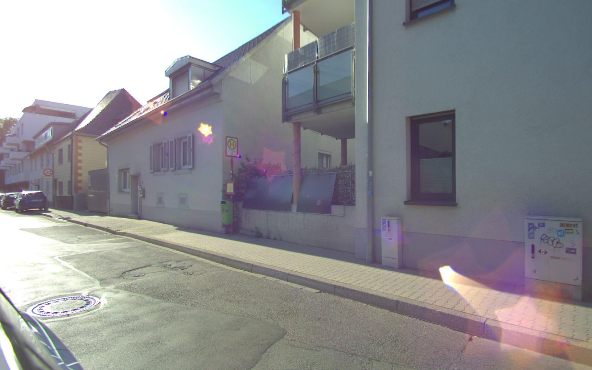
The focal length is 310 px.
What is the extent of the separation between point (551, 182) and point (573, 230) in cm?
72

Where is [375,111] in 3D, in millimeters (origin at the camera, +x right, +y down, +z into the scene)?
(1647, -1394, 6053)

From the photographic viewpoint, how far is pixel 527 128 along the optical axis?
177 inches

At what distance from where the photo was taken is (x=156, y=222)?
12956 millimetres

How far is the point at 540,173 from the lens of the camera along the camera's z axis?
4385 mm

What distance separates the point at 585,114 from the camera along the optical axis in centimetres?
406

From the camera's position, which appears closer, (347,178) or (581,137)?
(581,137)

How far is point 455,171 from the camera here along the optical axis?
5.33 meters

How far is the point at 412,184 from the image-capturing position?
572cm

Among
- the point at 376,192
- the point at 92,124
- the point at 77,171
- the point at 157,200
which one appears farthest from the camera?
the point at 92,124

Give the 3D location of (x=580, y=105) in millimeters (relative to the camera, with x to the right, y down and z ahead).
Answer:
(3850, -1018, 4103)

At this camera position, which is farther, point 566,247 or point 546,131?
point 546,131

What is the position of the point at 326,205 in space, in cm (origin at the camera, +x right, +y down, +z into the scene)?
(84, 49, 725)

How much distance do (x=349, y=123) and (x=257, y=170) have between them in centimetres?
315

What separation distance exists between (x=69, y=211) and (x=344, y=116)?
23.2 metres

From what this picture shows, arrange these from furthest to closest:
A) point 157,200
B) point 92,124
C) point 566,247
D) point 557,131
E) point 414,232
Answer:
point 92,124
point 157,200
point 414,232
point 557,131
point 566,247

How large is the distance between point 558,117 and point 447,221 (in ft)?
6.73

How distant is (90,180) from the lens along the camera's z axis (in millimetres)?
22666

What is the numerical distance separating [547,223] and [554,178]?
27.5 inches

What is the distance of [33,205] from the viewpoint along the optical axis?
23.9 m

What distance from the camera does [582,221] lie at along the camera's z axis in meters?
3.86

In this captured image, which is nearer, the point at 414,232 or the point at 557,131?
the point at 557,131

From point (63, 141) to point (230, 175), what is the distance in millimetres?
26027
